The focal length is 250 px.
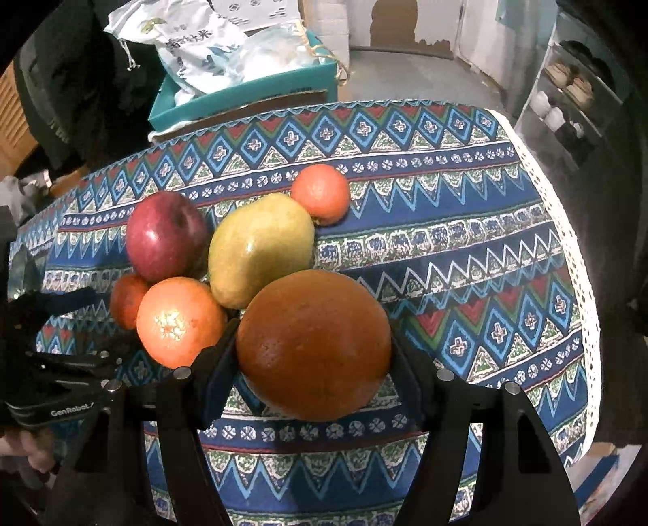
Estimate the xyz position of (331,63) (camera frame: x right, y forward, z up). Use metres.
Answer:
(0.030, 0.323, 0.334)

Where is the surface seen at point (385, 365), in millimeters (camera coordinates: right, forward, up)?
(29, 90, -41)

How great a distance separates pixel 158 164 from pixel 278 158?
145 millimetres

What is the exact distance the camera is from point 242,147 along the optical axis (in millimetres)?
222

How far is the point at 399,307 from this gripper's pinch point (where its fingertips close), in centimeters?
7.1

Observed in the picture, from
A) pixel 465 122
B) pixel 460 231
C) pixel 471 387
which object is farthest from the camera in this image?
pixel 465 122

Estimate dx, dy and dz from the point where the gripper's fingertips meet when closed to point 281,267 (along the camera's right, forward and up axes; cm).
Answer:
(-2.0, 1.5, 3.3)

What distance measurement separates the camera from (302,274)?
10.2 centimetres

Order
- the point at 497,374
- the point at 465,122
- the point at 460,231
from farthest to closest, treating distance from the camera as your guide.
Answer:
the point at 465,122
the point at 460,231
the point at 497,374

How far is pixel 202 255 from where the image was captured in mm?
176

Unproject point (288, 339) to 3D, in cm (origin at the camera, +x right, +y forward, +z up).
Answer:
(-0.8, 8.3, -2.7)

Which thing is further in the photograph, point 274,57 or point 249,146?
point 274,57

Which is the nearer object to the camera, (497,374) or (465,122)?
(497,374)

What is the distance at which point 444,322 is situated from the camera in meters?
0.16

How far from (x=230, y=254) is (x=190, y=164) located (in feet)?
0.50

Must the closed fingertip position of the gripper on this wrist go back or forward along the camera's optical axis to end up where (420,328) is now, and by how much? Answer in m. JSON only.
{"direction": "forward", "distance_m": 0.030}

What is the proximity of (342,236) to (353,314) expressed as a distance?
0.11 metres

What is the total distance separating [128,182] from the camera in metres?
0.23

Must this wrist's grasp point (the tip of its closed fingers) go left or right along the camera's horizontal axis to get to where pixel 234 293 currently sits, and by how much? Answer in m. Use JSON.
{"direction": "left", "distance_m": 0.047}

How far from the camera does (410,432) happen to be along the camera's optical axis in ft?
0.42

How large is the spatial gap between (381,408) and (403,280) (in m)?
0.09

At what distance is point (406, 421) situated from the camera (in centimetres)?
13.3

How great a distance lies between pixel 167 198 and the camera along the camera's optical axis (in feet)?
0.51

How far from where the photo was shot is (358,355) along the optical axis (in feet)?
0.27

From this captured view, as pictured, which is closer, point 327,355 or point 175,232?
point 327,355

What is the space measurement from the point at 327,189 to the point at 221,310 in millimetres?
106

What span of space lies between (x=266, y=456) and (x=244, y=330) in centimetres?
10.8
